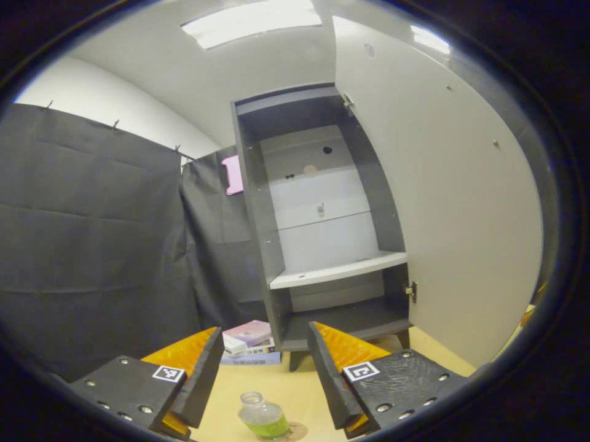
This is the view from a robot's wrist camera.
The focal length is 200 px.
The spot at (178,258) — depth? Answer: 106.1 cm
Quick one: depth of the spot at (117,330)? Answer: 52.0 cm
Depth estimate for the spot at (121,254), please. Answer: 71.7 cm
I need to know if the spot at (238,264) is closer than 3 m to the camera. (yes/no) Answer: Yes
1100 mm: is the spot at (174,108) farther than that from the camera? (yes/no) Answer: Yes
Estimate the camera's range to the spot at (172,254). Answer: 101.9 cm
